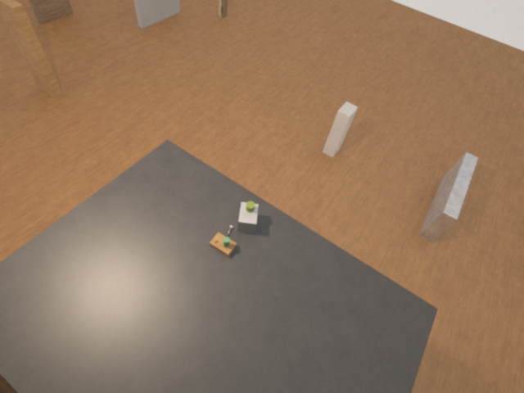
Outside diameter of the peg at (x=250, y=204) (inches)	0.9
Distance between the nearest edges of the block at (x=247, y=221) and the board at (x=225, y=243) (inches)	1.6
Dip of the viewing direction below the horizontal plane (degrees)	53
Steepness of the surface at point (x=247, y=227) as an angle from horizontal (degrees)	89
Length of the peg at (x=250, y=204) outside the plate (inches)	0.8
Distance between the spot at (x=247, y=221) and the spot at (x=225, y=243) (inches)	3.3
